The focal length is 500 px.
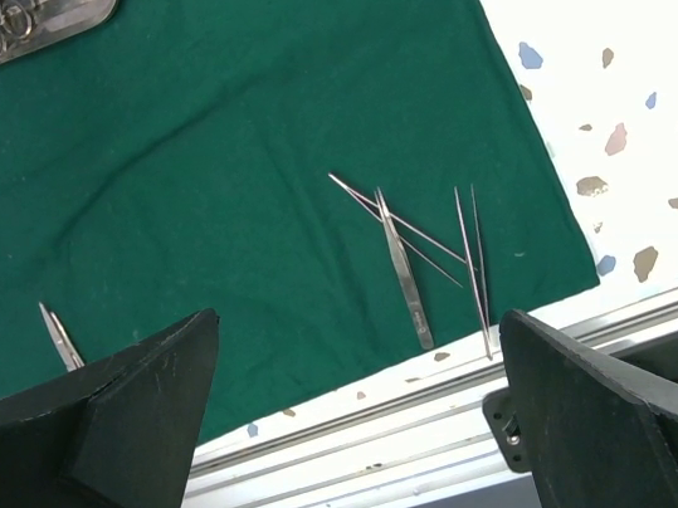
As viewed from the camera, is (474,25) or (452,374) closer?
(474,25)

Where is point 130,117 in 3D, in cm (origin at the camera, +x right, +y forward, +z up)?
(-16.8, 40.8, 11.0)

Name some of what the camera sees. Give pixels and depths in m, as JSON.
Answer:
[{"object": "tweezers", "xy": [404, 276], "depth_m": 0.375}]

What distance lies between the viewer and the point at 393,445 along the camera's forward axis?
1.374ft

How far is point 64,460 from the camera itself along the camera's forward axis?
0.246 feet

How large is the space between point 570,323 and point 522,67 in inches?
7.38

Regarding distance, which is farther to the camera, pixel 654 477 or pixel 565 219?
pixel 565 219

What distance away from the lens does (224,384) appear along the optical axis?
445 millimetres

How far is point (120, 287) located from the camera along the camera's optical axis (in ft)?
1.480

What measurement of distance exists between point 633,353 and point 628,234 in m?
0.090

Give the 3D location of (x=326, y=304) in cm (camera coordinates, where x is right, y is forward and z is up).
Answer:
(-1.0, 40.1, -4.1)

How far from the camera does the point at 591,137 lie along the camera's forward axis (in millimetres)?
328

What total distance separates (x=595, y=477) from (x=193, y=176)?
1.232 ft

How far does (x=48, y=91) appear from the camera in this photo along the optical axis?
0.425m

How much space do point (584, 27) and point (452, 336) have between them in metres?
0.234

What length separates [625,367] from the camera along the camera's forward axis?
0.095m

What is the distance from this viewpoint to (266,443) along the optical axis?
1.484 ft

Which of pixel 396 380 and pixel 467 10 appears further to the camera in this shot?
pixel 396 380
